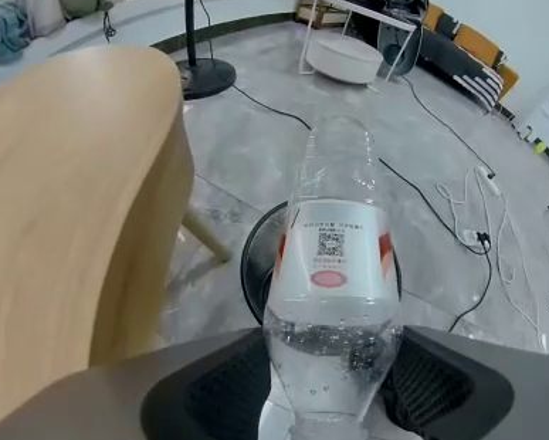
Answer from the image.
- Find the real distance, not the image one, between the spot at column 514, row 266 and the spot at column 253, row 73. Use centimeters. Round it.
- Approx. 163 cm.
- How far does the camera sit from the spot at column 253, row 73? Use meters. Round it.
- Approx. 1.04 m.
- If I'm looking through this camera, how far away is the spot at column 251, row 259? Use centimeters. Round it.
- Approx. 30 cm.
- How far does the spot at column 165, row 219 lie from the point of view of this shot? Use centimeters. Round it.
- Approx. 19 cm.
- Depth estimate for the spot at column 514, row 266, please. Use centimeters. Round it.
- Approx. 56 cm.
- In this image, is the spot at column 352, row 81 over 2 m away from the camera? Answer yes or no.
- No.
